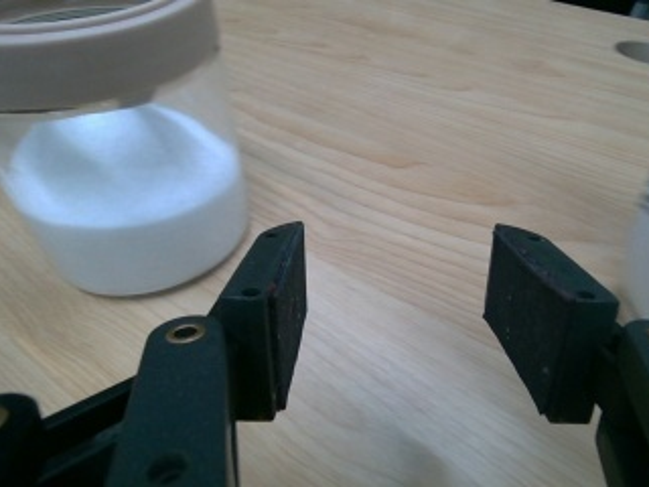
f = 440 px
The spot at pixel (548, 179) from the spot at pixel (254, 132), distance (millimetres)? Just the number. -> 157
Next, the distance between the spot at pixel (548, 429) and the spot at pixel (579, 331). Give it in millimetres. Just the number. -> 73
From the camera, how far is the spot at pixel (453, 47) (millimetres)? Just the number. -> 333
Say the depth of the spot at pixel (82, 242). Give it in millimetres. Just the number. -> 146
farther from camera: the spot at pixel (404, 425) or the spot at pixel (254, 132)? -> spot at pixel (254, 132)
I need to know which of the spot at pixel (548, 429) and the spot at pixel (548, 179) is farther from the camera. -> spot at pixel (548, 179)
